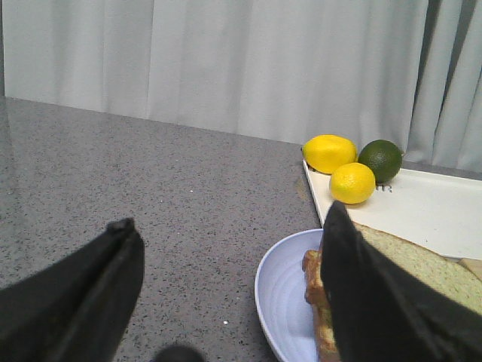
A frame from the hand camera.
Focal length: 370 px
**Which side edge, left or right, would the white tray at [432, 210] leave the frame through if it took the shortest horizontal path out?**
right

**Flicking between left and right images of a stereo camera here, which would appear to jump more: the yellow lemon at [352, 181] or the sandwich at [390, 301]?**
the sandwich

**Does the yellow lemon miss out on being the less distant of it and the sandwich from the lens?**
yes

